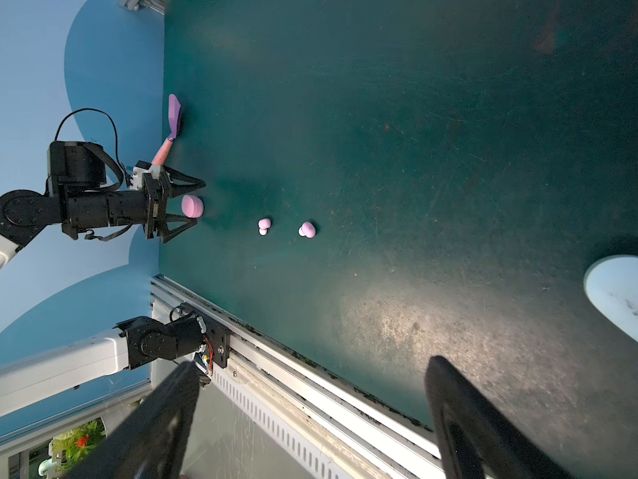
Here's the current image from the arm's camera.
**Between pixel (580, 234) and the pink charging case at (191, 206), which is further from where the shot was taken?**
The pink charging case at (191, 206)

**Between pixel (276, 412) and the counter at (415, 166), which is further from where the shot was taken?**
Pixel (276, 412)

**Between pixel (275, 68) and pixel (389, 60), which is further from where the shot was taken?**
Pixel (275, 68)

